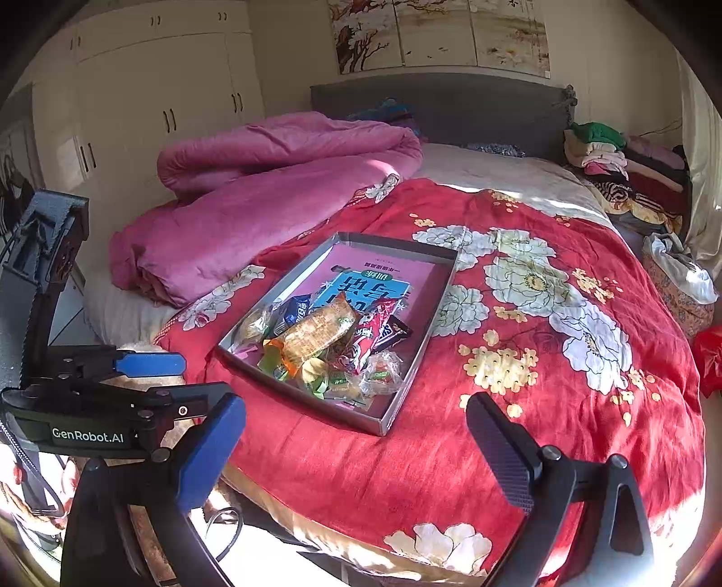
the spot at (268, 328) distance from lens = 330 mm
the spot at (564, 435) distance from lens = 200 mm
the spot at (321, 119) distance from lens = 862 mm
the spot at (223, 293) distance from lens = 467 mm
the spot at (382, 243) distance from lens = 470 mm
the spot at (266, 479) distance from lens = 240 mm
